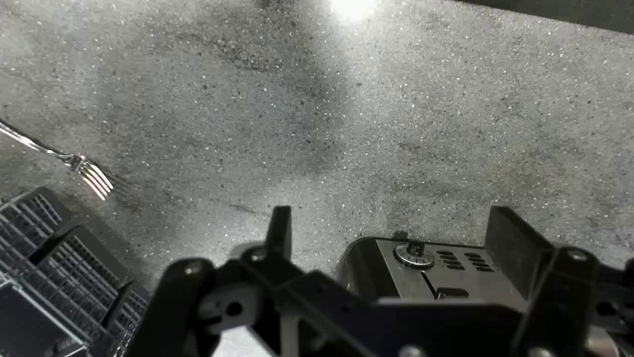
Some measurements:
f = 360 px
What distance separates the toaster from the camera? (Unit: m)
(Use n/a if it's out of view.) It's 0.409 metres away.
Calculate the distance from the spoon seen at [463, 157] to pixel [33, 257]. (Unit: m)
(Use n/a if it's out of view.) n/a
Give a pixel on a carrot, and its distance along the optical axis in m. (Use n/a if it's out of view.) n/a
